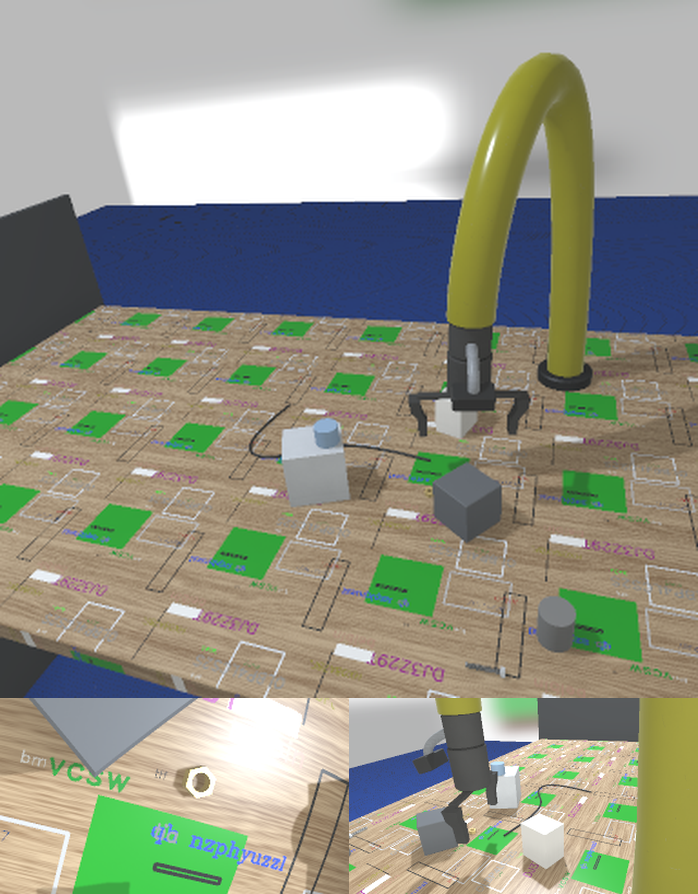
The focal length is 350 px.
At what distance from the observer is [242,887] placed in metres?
0.178

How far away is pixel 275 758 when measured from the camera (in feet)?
0.568

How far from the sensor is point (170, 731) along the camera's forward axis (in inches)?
6.14

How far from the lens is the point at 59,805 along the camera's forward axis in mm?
146
